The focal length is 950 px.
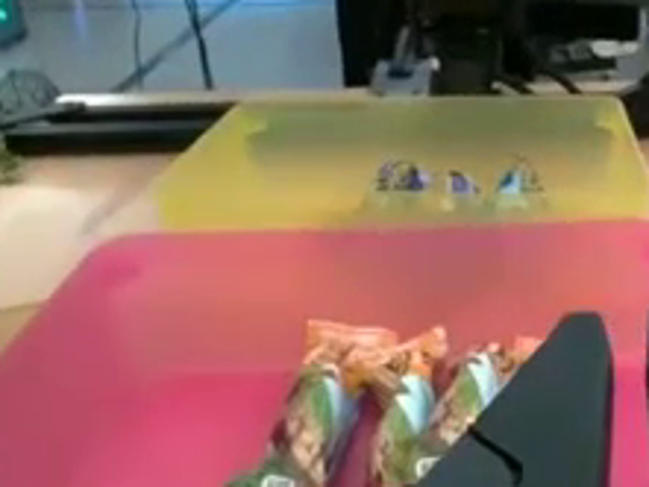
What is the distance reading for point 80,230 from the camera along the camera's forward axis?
2.153 feet

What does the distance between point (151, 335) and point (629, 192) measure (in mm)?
248

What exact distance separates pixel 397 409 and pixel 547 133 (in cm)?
30.2

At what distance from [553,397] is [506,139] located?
55.2 cm

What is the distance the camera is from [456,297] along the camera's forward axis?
43.9 cm

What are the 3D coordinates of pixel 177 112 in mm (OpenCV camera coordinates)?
(-118, -111, 837)

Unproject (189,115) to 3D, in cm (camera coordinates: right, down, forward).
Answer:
(-10.8, -10.8, 83.3)

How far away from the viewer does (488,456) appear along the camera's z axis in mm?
70

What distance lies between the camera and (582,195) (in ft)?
1.83

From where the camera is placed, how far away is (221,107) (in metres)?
0.84

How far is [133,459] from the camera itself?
0.41m

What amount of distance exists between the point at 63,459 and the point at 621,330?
0.24m

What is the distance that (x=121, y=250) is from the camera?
0.45m

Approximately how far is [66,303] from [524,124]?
0.33 m

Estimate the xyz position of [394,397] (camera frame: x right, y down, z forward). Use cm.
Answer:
(2.8, 5.8, 37.1)

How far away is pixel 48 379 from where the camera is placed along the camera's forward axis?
388 millimetres

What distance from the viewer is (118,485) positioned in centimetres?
39.8
